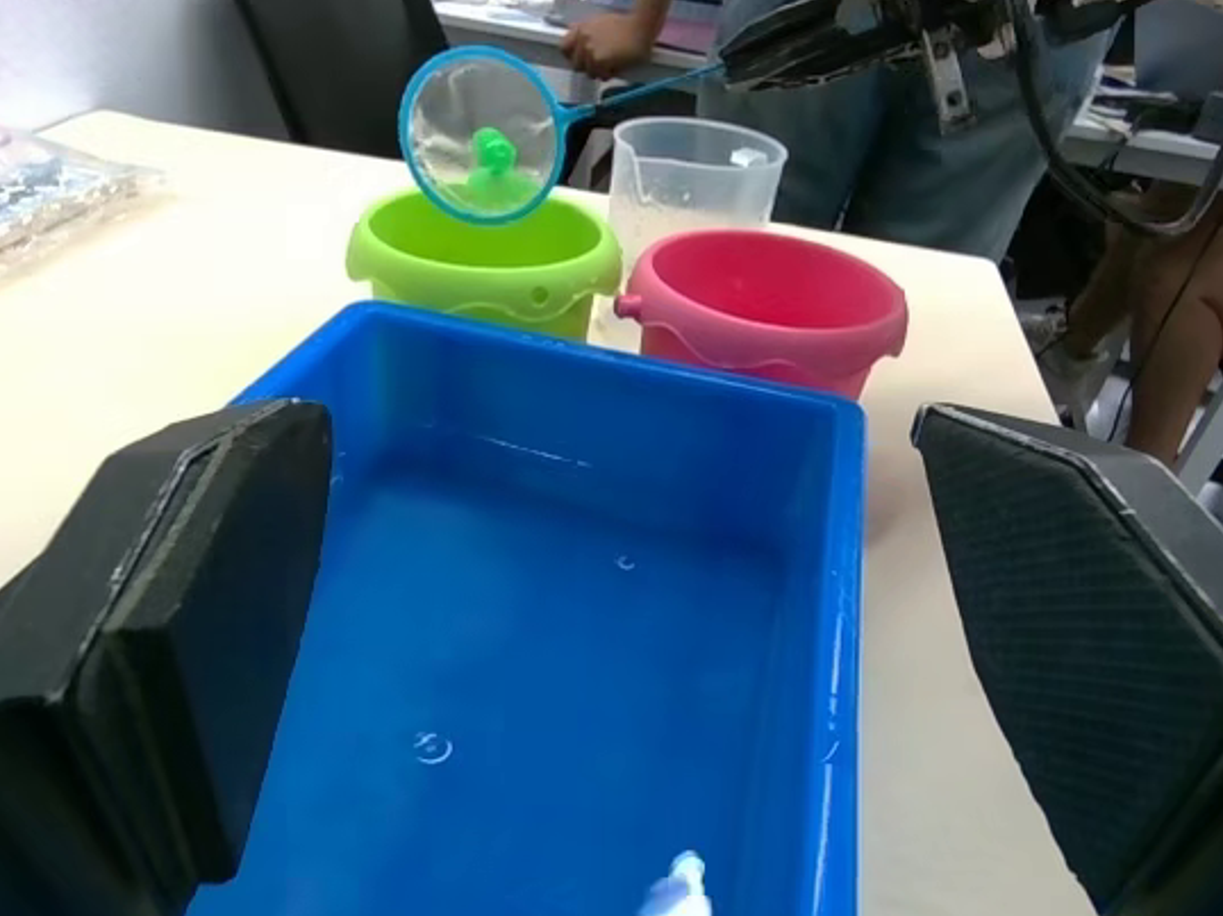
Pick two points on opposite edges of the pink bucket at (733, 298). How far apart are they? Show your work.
Actual size ≈ 10.8 cm
Endpoints: (633, 278), (902, 334)
Size in pixels = √((902 - 633)² + (334 - 278)²) = 275 px
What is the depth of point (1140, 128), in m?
1.163
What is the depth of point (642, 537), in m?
0.345
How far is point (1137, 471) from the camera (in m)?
0.072
